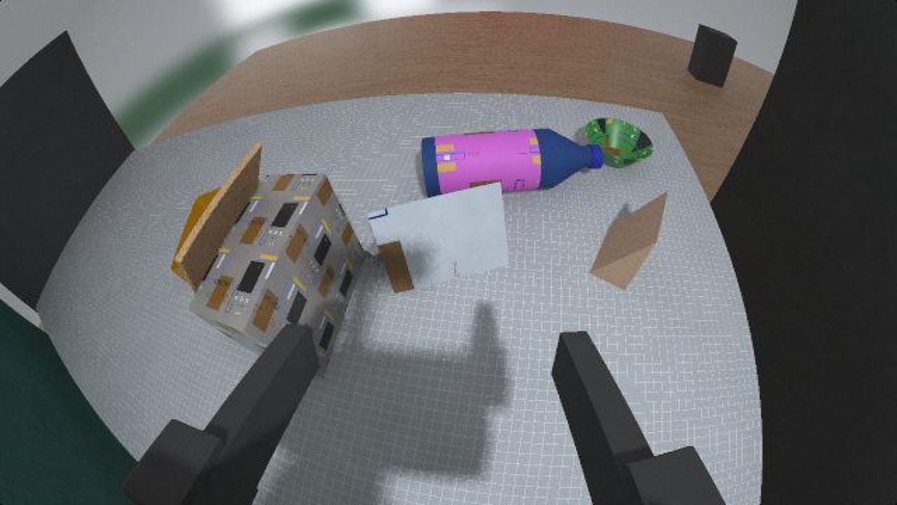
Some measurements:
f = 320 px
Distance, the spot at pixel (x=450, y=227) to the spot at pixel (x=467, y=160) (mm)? 83 mm
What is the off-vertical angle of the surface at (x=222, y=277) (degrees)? 90 degrees
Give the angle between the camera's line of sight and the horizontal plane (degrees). 54 degrees
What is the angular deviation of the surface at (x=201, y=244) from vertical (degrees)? 37 degrees
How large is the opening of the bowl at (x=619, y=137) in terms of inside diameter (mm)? 94 mm
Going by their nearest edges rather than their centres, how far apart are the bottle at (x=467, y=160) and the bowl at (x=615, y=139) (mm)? 5 mm
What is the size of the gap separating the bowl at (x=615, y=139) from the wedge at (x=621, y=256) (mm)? 85 mm
